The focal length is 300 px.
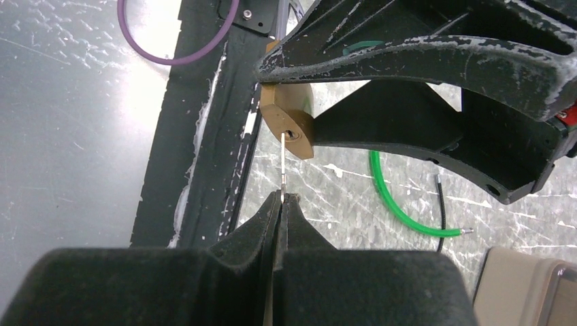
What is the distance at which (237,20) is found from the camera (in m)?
0.380

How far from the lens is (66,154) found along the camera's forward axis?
341 mm

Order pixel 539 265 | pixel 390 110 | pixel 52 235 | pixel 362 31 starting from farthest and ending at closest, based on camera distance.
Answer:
pixel 539 265, pixel 52 235, pixel 390 110, pixel 362 31

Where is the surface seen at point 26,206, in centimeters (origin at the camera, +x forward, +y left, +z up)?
(33.4, 30.6, -5.2)

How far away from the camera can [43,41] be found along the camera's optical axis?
1.080 ft

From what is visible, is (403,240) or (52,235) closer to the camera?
(52,235)

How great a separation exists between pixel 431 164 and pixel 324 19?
40.7 centimetres

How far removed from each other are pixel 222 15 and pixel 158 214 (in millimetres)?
267

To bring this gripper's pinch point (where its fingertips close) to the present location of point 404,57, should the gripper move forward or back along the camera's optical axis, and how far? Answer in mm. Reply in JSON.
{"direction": "back", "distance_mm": 48}

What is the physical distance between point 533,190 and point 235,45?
35.4cm

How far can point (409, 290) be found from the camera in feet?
0.100

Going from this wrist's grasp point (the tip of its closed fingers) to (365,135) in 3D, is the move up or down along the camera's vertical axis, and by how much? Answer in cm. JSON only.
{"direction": "up", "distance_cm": 3.4}

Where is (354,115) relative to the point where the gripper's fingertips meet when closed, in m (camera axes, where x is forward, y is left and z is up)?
(0.031, -0.043, 0.047)

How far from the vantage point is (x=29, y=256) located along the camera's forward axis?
0.338 m

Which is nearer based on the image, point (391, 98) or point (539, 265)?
point (391, 98)

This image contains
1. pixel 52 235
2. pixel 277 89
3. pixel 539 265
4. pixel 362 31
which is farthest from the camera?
pixel 539 265

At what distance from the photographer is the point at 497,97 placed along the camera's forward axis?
0.296 feet

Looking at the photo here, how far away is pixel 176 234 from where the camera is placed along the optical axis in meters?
0.379

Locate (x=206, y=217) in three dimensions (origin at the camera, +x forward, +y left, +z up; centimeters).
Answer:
(39.0, 11.6, -7.4)

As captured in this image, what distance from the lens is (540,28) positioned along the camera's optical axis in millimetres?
74

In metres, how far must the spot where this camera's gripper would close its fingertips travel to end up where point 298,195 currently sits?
0.272

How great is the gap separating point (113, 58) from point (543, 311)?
666 millimetres

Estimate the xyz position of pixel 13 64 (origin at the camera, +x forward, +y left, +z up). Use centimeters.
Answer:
(32.4, 31.0, 10.7)

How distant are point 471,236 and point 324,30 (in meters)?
0.517

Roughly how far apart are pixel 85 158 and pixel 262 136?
8.48 inches

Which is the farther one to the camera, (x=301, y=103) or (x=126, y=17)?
(x=126, y=17)

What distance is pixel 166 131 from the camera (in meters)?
0.368
